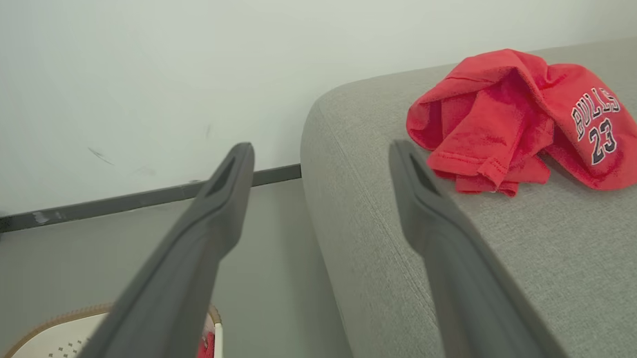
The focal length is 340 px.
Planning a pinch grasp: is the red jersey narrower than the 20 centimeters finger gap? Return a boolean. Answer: True
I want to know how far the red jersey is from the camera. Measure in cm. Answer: 28.4 centimeters.
